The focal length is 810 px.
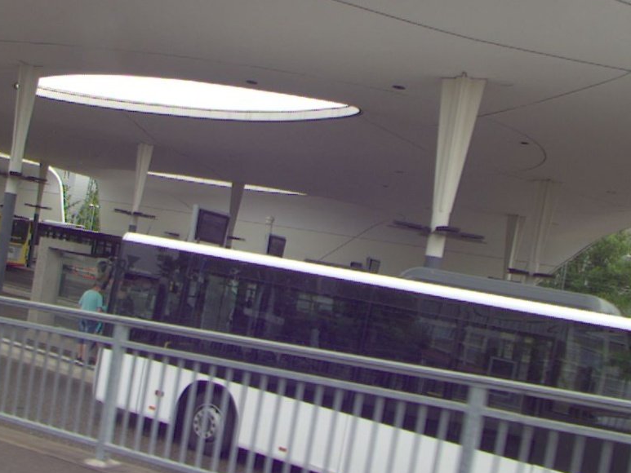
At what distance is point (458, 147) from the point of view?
588 inches

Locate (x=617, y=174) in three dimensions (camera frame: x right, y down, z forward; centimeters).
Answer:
(784, -152, 2187)

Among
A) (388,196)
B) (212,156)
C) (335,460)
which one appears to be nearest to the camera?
(335,460)

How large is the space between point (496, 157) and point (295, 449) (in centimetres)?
1318

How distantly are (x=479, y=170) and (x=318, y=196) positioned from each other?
16.5m

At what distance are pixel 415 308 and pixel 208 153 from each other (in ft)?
71.6

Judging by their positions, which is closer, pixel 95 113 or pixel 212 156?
pixel 95 113

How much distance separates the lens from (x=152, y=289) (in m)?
13.0

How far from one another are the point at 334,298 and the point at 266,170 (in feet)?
74.3

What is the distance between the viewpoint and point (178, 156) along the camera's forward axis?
113 ft

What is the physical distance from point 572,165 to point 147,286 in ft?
42.8

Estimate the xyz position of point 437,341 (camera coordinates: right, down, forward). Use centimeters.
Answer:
(183, 152, 1219)

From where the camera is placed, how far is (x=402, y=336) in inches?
488

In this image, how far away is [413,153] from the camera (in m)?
24.5

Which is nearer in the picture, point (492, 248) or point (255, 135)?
point (255, 135)

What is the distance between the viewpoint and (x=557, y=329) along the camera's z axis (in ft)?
32.7

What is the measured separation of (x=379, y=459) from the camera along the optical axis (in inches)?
421

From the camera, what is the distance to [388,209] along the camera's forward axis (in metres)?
41.7

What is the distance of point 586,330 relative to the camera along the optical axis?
9895mm

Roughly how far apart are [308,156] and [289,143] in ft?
3.17

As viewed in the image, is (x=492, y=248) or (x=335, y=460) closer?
(x=335, y=460)

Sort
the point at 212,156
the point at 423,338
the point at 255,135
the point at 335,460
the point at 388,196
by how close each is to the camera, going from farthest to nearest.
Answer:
1. the point at 388,196
2. the point at 212,156
3. the point at 255,135
4. the point at 423,338
5. the point at 335,460

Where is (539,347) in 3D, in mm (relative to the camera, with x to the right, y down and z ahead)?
(2953, 1435, 10855)
